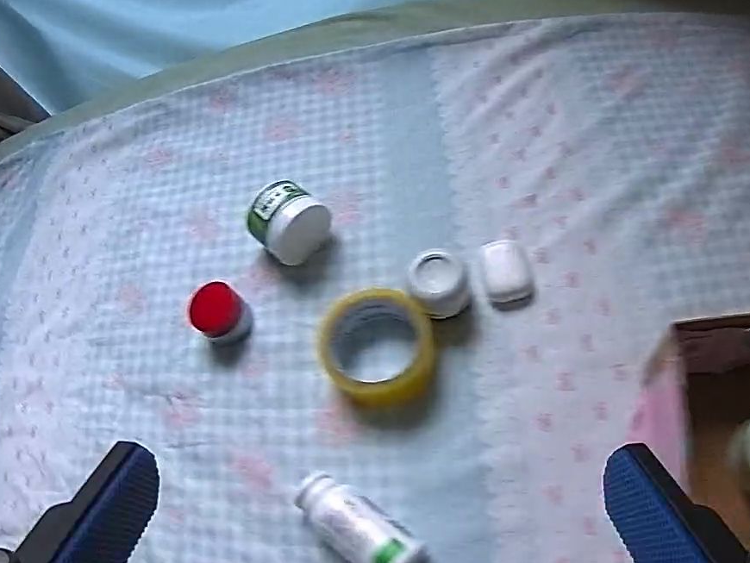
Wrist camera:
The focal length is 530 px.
Relative to the yellow tape roll at (378, 359), how far left/right, up/down and forward/back is the white case at (504, 271), using the camera's directions? Answer in mm. Positive means left and up and forward. (-113, 79, -8)
Horizontal direction for moving the red-capped jar at (220, 311) to the white case at (504, 271)? (left/right) right
Does the red-capped jar at (220, 311) have a width smaller than 30 millimeters? Yes or no? no
Which side of the image would the small white jar at (438, 281) move toward on its way to the red-capped jar at (220, 311), the left or the right? left
